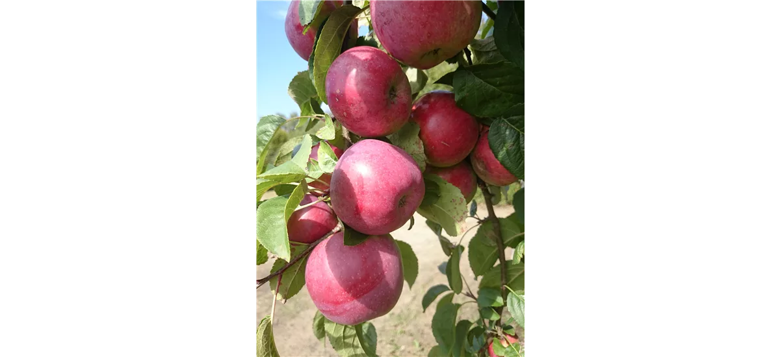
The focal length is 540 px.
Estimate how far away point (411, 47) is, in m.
0.384
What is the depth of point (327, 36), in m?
0.407
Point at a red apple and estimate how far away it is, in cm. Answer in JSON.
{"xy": [355, 278], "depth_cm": 39.7}
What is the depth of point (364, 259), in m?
0.399
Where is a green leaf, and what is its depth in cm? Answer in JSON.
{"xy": [331, 45], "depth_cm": 41.4}
